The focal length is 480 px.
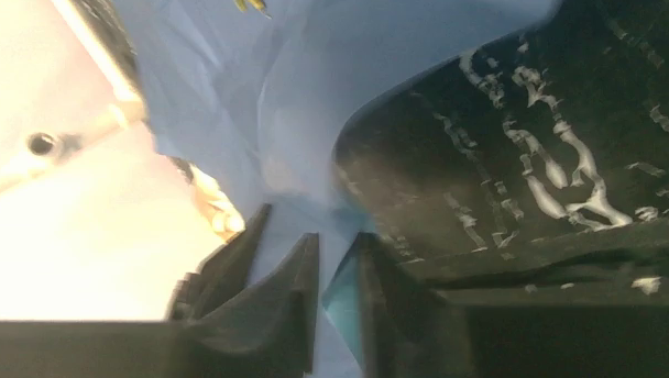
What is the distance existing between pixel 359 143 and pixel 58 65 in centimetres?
68.4

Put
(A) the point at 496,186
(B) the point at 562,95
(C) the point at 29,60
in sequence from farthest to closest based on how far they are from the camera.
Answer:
(C) the point at 29,60, (A) the point at 496,186, (B) the point at 562,95

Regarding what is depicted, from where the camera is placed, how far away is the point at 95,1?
1.926 feet

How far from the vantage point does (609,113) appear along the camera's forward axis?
195mm

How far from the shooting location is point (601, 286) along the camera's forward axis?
25.2 cm

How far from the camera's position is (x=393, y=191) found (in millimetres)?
343

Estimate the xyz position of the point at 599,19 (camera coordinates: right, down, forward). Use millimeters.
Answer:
(101, -65, 178)

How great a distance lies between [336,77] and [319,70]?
1.3cm

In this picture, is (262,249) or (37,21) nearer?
(262,249)

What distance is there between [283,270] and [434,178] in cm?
20.8

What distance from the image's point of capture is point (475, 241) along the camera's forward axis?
0.307m

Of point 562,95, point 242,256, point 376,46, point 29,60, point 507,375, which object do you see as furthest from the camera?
point 29,60

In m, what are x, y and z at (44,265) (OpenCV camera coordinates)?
(-0.440, 0.116, 0.730)

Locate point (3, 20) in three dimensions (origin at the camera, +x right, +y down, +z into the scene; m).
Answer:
(-0.538, -0.275, 0.776)

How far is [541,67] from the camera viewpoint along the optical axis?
20.6 centimetres

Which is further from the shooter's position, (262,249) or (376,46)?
(262,249)

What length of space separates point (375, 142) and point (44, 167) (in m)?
0.427

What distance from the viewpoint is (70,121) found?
78.8 cm

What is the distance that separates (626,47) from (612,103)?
25 mm

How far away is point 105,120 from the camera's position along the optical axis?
1.959ft

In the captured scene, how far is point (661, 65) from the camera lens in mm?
171

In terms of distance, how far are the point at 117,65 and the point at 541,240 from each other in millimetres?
567

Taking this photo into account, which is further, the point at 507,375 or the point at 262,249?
the point at 262,249
